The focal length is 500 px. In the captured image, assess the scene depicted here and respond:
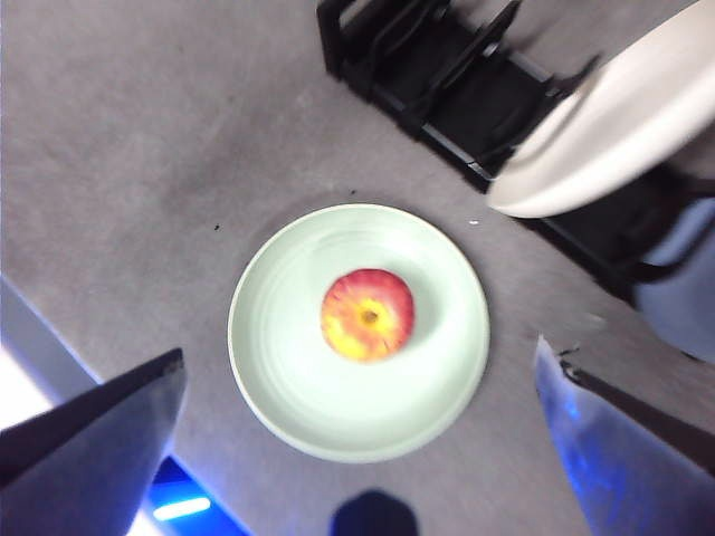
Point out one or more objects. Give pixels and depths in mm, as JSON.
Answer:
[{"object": "apple", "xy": [369, 314], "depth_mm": 349}]

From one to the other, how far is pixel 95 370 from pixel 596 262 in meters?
0.41

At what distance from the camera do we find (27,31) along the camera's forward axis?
48.8 cm

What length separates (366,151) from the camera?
448 mm

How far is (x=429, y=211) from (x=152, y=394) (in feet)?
1.19

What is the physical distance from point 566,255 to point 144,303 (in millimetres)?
352

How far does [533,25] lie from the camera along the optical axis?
47.7 cm

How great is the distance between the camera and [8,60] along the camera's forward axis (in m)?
0.48

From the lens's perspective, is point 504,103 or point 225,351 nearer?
point 225,351

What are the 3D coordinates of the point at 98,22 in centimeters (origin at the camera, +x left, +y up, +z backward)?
(25.8, 23.6, -48.8)

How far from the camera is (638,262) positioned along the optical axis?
0.40 m

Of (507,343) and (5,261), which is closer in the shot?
(507,343)

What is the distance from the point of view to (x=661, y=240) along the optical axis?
40.1 cm

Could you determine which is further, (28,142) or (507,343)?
(28,142)

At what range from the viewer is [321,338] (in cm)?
40.1

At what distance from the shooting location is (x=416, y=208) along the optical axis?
1.423 ft

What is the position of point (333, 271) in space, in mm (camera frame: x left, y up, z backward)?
(27, -5, -417)

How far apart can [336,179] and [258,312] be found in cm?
13.5
